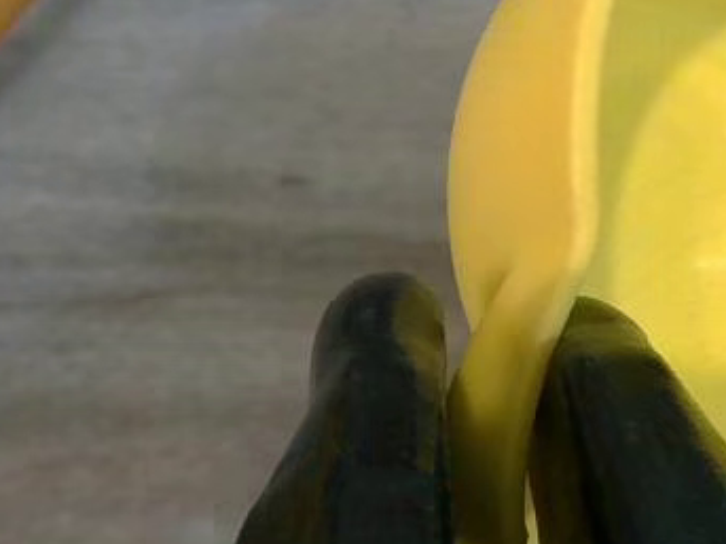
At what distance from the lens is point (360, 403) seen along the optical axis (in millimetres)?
71

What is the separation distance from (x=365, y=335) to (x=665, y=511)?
31mm

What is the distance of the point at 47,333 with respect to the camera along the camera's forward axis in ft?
0.562

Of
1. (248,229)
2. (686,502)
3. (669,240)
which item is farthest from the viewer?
(248,229)

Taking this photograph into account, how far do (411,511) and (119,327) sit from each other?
12.0 cm

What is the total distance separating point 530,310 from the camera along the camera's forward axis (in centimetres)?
7.9

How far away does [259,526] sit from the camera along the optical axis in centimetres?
6.6

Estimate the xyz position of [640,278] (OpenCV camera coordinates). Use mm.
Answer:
(50, 1, 154)

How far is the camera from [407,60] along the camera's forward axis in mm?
196

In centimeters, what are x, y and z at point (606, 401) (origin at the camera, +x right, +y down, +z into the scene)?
(2.0, 1.1, 7.0)

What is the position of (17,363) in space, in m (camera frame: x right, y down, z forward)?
(-0.065, 0.017, 0.169)

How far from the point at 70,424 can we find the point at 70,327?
1.9 centimetres

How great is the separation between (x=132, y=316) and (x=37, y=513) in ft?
0.129

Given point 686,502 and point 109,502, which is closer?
point 686,502

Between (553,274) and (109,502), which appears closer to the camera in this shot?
(553,274)

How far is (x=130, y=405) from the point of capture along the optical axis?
0.165 m

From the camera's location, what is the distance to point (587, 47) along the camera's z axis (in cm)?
7.9

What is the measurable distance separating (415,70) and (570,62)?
0.118 m

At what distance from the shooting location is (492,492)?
81mm

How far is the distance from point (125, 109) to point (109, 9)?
2.8 cm

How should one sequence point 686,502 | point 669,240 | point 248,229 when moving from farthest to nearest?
point 248,229, point 669,240, point 686,502

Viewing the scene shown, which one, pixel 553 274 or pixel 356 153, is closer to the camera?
pixel 553 274

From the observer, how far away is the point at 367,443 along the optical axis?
0.221 feet
